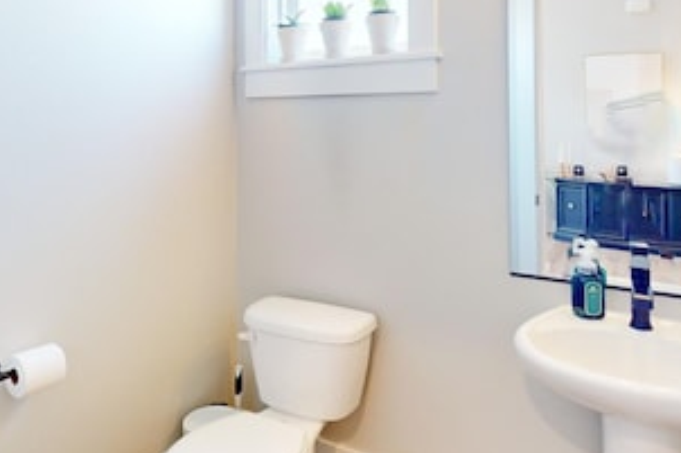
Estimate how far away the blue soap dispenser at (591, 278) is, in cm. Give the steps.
Opposite edges: (591, 238), (586, 319)
Physical size ≈ 21.4 cm
Apparent size = sqrt((591 - 586)^2 + (319 - 238)^2) = 81 px
Focal length ≈ 640 px
Depth = focal length * physical size / apparent size = 640 * 21.4 / 81 = 169.1 cm
